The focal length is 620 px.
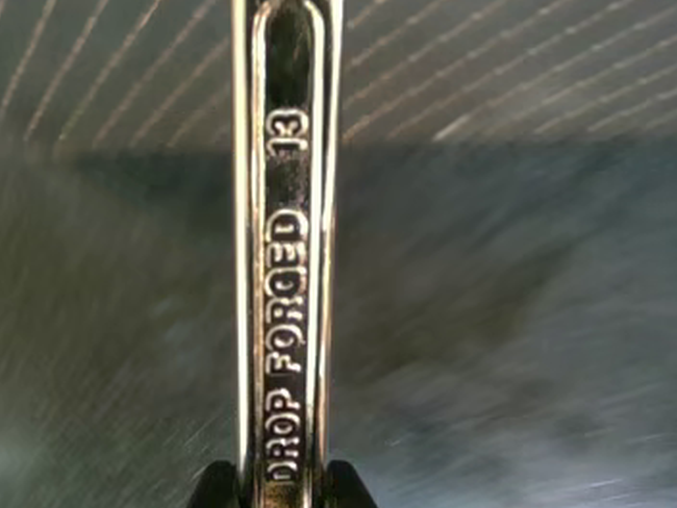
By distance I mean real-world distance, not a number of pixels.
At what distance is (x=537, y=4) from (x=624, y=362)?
165 mm

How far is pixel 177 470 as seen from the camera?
31.2cm

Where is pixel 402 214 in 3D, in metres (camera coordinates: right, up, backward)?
(0.032, 0.020, -0.328)

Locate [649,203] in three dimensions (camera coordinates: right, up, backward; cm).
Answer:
(14.8, 2.4, -31.8)

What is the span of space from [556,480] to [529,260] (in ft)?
0.340

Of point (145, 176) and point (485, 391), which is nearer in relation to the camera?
point (485, 391)

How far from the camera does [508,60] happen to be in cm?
30.1

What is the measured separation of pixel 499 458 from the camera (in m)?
0.302

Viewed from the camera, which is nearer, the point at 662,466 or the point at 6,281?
the point at 662,466

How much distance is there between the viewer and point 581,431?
301 mm

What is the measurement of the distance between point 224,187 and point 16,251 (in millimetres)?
129

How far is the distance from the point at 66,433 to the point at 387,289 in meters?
0.189

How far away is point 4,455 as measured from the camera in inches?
12.56

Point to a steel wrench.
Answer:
(287, 231)

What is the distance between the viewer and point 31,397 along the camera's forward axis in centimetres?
32.4

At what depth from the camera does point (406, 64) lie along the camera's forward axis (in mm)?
308

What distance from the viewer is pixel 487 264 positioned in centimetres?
32.0
